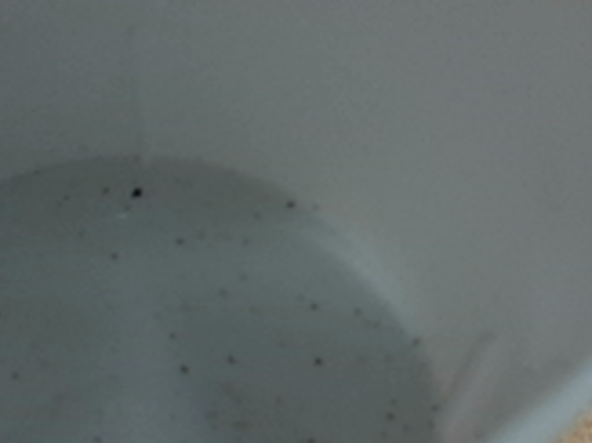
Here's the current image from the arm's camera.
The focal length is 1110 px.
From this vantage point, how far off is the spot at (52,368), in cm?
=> Approximately 16.9cm.
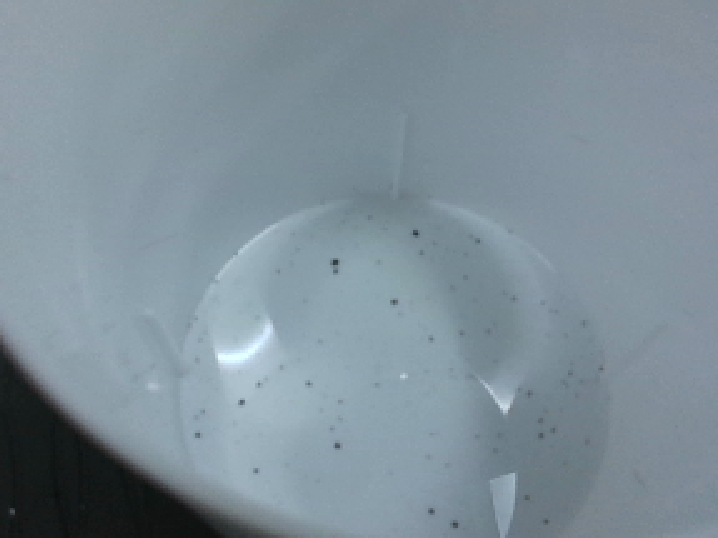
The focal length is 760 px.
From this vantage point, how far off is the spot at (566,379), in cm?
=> Approximately 11.6cm.
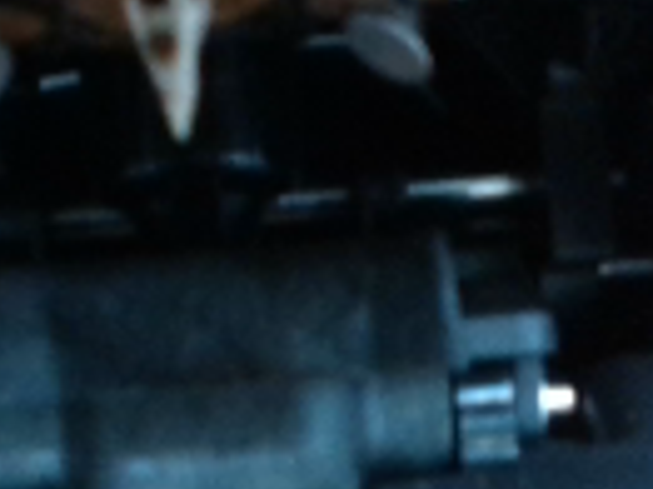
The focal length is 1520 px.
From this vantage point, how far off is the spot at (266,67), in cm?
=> Approximately 12.9cm.
